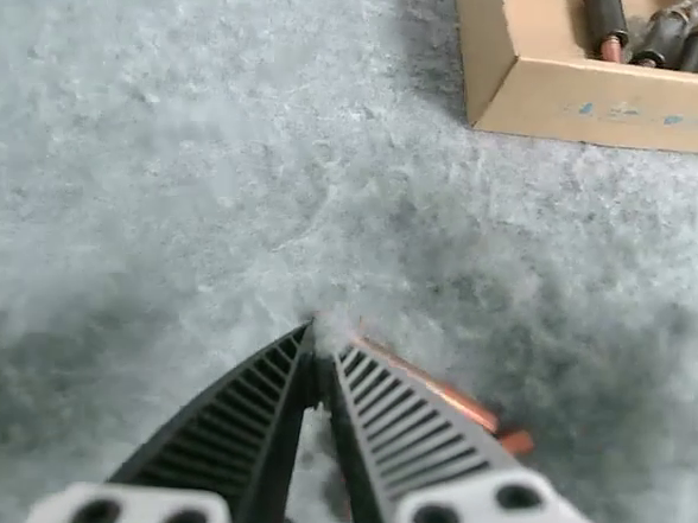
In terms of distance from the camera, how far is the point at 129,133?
0.758ft

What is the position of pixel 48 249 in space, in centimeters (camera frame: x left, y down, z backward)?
(11.5, -0.5, -20.6)

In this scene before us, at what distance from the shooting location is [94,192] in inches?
8.58

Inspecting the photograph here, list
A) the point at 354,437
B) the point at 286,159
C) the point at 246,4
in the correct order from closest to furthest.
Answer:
1. the point at 354,437
2. the point at 286,159
3. the point at 246,4

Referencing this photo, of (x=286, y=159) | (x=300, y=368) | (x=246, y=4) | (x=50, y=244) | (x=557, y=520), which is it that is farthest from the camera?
(x=246, y=4)

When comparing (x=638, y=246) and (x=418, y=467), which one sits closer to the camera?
(x=418, y=467)

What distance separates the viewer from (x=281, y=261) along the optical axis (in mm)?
219

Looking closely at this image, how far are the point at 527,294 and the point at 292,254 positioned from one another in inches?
4.03

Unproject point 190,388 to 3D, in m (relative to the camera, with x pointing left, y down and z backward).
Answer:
(0.058, 0.046, -0.196)

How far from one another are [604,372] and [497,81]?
0.131 metres

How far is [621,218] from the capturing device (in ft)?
0.829

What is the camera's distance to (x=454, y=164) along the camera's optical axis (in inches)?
9.88

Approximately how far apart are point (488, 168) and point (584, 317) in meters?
0.080

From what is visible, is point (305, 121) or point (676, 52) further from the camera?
point (676, 52)

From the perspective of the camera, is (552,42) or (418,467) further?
(552,42)

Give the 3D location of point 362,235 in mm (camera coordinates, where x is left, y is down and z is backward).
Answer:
(-6, -11, -230)

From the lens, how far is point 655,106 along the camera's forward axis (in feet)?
0.787

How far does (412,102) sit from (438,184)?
4.7 cm

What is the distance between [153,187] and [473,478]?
0.612ft

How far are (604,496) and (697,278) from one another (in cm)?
11.2

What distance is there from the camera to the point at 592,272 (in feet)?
0.786

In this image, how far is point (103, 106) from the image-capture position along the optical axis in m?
0.234

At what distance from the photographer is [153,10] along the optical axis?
26.0cm
